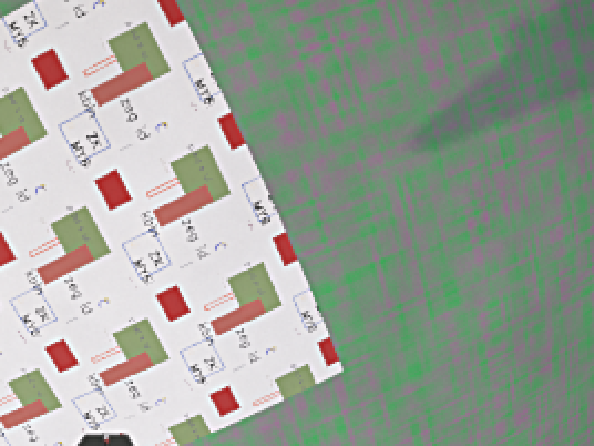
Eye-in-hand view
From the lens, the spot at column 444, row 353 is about 28.7 centimeters away.
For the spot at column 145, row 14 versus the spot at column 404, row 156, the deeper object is the spot at column 404, row 156.
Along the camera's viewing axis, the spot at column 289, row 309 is 25.8 centimeters out.
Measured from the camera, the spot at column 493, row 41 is 25.6 centimeters away.
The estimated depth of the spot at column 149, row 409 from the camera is 25.1 centimeters.
